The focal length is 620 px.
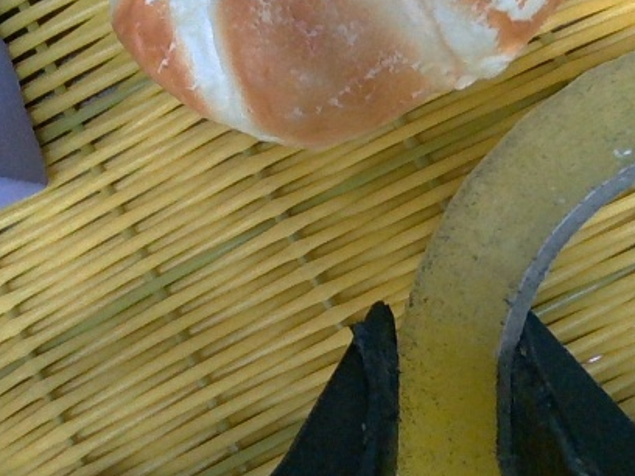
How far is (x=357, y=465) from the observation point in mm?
67

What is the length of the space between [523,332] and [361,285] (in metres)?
0.057

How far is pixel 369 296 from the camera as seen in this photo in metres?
0.140

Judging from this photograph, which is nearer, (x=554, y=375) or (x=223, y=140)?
(x=554, y=375)

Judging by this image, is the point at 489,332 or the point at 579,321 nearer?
the point at 489,332

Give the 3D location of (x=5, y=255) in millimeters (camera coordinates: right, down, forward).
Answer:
(-74, 4, 157)

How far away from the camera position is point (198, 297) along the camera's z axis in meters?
0.150

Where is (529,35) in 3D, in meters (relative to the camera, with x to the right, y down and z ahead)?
(0.037, -0.036, 0.104)

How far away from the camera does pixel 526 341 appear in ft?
0.287

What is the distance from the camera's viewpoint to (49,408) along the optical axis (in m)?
0.153

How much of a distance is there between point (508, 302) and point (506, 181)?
0.057 feet

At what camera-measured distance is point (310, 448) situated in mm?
70

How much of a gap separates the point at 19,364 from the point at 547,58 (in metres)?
0.141

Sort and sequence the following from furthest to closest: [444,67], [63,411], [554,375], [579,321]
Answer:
[63,411], [579,321], [444,67], [554,375]

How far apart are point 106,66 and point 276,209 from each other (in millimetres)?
55

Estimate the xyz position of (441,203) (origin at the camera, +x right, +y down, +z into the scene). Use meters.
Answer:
(0.028, -0.008, 0.139)

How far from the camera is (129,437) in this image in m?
0.151

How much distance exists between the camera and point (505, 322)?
0.285ft

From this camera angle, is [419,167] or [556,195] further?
[419,167]

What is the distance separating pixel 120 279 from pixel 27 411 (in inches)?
1.58

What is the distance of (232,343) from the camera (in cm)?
14.8

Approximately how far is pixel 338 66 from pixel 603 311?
79 millimetres

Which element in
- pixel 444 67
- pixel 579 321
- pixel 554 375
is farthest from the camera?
pixel 579 321
